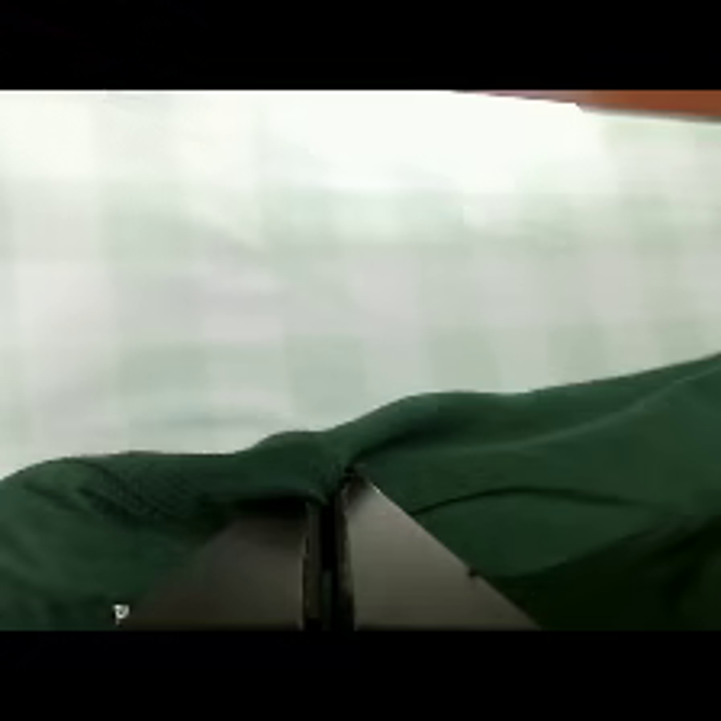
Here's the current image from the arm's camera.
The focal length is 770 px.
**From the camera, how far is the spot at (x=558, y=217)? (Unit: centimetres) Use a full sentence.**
The range from the camera to the spot at (x=558, y=217) is 43.9 centimetres.

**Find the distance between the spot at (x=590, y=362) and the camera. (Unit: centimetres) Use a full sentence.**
The depth of the spot at (x=590, y=362) is 42.6 centimetres.

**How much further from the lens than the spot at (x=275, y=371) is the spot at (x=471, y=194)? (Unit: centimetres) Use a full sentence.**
Behind the spot at (x=275, y=371), at a greater camera distance, sits the spot at (x=471, y=194), by 6.6 centimetres.

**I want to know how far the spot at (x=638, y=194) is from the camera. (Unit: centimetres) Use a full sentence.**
The distance between the lens and the spot at (x=638, y=194) is 46.9 centimetres.

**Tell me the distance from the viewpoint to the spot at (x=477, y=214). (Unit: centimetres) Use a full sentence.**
By my estimate, the spot at (x=477, y=214) is 41.6 centimetres from the camera.

